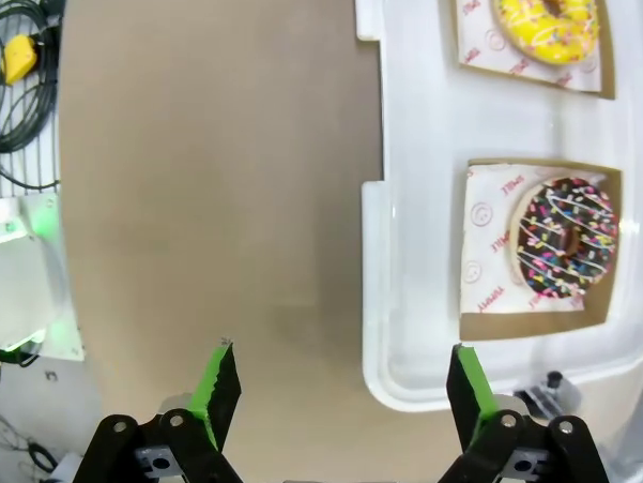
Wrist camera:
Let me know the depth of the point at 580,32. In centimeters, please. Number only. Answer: 22.0
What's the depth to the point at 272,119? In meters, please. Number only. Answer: 0.282
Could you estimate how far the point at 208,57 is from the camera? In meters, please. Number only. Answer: 0.271
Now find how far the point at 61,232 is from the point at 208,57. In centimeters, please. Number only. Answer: 34.9
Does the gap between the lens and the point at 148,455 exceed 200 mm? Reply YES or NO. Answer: NO
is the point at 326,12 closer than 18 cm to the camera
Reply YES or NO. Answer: NO
